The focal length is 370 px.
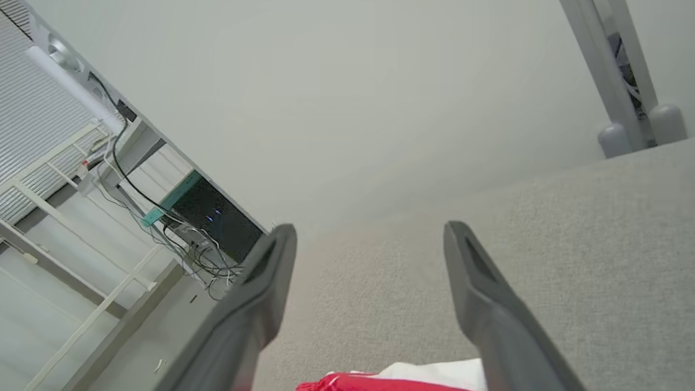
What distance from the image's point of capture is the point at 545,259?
28.6 centimetres

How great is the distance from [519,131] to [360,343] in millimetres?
472

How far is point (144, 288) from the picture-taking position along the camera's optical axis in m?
2.195

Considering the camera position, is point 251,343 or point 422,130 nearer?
point 251,343

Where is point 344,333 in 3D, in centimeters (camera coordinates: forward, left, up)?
(38.2, 0.4, -14.5)

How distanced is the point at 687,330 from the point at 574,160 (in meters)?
0.497

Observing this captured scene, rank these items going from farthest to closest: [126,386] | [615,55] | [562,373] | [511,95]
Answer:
[126,386] → [511,95] → [615,55] → [562,373]

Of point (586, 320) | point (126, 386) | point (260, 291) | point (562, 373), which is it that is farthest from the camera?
point (126, 386)

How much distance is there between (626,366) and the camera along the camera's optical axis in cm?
19.3

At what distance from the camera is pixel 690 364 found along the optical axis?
17.3 cm

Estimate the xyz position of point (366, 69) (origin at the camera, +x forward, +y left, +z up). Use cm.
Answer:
(66.9, -3.3, 22.9)

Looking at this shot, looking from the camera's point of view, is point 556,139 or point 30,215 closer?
point 556,139

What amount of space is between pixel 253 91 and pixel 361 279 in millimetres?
547

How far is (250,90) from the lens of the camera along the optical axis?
81.8 centimetres

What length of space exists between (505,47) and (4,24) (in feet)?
8.821

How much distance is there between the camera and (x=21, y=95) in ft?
6.602

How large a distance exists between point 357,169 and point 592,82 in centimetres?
48.5

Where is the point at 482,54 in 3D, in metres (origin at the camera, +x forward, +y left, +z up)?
(0.568, -0.211, 0.222)

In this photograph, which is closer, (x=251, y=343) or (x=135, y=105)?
(x=251, y=343)

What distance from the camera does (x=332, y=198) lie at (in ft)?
3.140

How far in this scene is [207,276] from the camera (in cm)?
175.5

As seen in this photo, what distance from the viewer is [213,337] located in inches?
2.74

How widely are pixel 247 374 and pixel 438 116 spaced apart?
0.652m
